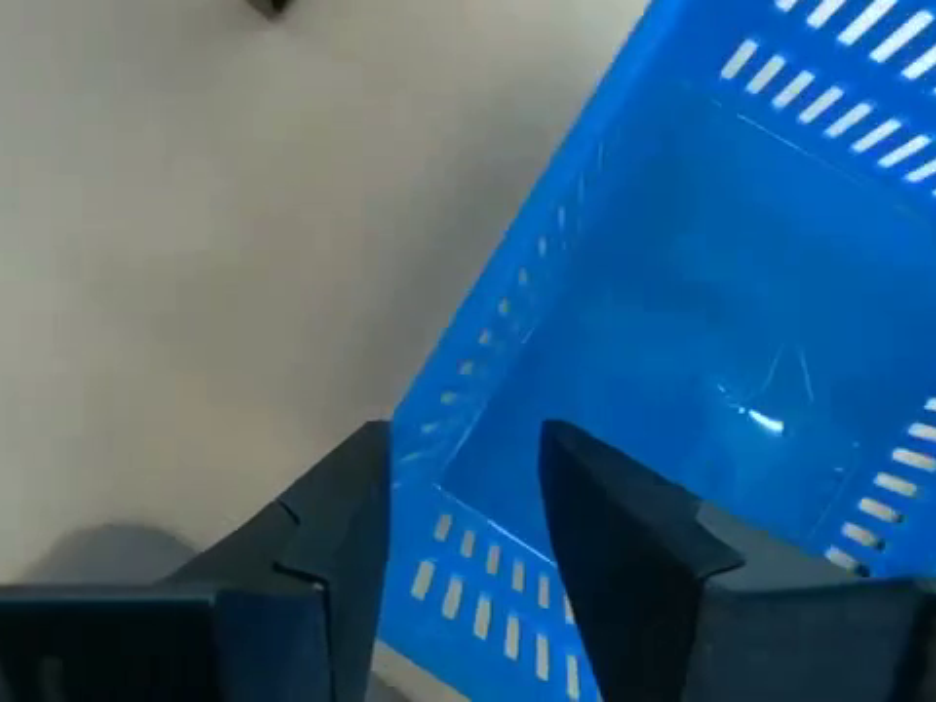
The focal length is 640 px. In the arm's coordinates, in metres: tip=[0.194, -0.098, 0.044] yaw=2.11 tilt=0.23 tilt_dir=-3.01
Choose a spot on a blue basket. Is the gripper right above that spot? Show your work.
Blue basket: pixel (738, 371)
Where the gripper would land: (446, 392)
Offset right in the picture ≈ 0.077 m
Offset up in the picture ≈ 0.005 m
Picture right, in the arm's axes = (cos(yaw), sin(yaw)) = (cos(2.11), sin(2.11)) = (-0.513, 0.858)
Picture up, in the arm's axes = (-sin(yaw), cos(yaw)) = (-0.858, -0.513)
Move = offset right × picture right + offset up × picture up = 0.077 × (-0.513, 0.858) + 0.005 × (-0.858, -0.513) = (-0.044, 0.064) m
New position = tip + move = (0.194, -0.098) + (-0.044, 0.064) = (0.150, -0.034) m
Length of the move = √((-0.044)² + 0.064²) = 0.078 m
Lined up (within 0.02 m)? 0.078 ≥ 0.02, so no
